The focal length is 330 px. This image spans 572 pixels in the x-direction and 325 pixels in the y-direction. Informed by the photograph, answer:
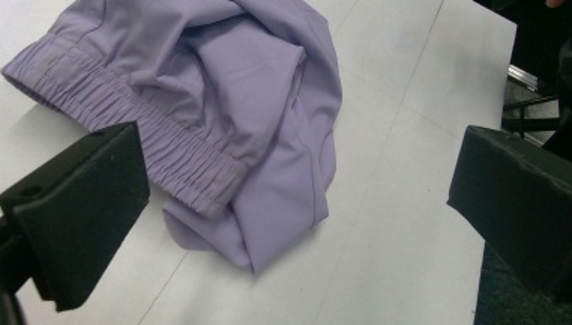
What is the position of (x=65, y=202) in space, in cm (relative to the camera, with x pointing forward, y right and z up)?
(6.0, -4.2, -0.8)

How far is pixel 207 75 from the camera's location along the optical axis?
0.20 meters

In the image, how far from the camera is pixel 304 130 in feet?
0.73

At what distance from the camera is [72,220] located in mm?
62

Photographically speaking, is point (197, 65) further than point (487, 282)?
No

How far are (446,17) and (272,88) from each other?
335mm

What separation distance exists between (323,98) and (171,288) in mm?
166

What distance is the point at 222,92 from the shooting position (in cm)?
18.6

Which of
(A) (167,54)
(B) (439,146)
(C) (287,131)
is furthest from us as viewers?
(B) (439,146)

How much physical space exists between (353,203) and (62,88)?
21.1 centimetres

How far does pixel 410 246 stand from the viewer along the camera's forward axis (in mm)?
252

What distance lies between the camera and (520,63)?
1.45 meters

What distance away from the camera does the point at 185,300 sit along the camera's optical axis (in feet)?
0.63

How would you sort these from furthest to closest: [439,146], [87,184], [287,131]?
[439,146] → [287,131] → [87,184]

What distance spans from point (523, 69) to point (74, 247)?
1.84m

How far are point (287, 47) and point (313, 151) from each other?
69 mm

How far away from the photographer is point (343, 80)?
31.4 cm

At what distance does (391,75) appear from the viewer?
33.8 cm

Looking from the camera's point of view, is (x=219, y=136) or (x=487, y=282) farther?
(x=487, y=282)

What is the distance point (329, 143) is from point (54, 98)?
0.609 feet

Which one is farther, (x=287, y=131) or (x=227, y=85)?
(x=287, y=131)

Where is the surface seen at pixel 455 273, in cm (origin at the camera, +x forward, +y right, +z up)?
(25.2, 13.1, -8.5)

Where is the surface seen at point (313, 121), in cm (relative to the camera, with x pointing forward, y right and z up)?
(24.4, 2.0, 3.1)
